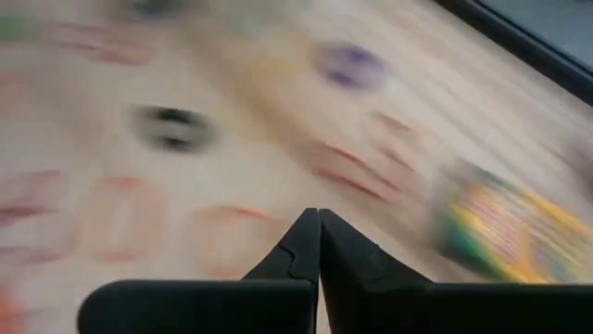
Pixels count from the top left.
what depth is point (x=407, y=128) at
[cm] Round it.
29
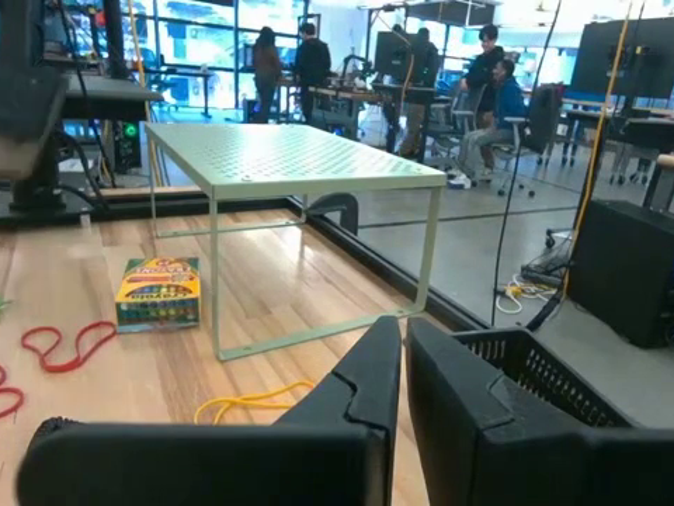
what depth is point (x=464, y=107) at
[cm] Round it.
386
